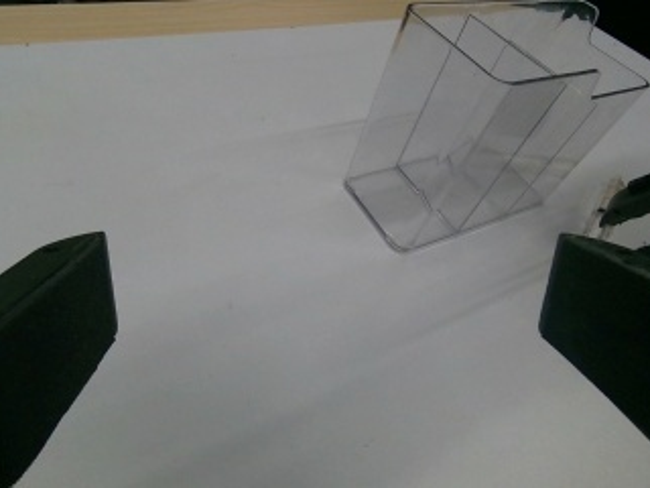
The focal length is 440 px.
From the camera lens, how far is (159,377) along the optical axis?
166 millimetres

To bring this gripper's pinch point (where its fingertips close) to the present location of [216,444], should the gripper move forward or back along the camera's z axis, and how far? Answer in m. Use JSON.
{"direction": "forward", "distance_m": 0.043}

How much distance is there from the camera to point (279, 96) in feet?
0.987

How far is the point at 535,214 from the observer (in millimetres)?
285

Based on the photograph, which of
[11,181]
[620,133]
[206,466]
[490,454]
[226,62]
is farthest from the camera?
[620,133]

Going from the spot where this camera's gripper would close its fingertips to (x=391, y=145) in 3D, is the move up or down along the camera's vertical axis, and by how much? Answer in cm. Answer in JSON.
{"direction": "up", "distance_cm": 5.6}

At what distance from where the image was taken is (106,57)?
28.4cm

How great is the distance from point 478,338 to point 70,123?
0.246m

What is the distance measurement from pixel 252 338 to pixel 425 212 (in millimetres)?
103

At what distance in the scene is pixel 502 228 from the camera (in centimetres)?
27.0

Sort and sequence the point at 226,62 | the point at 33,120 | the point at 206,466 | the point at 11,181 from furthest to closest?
the point at 226,62 > the point at 33,120 > the point at 11,181 > the point at 206,466

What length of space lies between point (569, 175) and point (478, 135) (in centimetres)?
18.3

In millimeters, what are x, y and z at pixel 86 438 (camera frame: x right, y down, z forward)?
(-83, 67, 147)

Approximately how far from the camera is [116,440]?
14.9 centimetres

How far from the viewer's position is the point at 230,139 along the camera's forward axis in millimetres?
262

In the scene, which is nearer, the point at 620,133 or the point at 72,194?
the point at 72,194

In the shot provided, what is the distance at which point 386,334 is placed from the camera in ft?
0.668

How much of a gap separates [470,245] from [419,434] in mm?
115

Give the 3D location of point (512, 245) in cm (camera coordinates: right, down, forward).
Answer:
(10.9, 0.1, 26.2)

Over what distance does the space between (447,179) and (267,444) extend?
5.25 inches

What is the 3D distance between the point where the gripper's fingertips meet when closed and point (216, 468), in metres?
0.091

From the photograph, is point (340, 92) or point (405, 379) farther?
point (340, 92)

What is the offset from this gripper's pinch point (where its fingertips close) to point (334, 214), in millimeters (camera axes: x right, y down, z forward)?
(2, -24, 130)

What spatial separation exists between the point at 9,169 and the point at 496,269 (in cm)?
25.9

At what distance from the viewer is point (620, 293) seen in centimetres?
7.7

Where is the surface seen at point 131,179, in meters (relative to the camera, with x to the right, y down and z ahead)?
(-0.101, -0.033, 0.224)

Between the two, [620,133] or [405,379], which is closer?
[405,379]
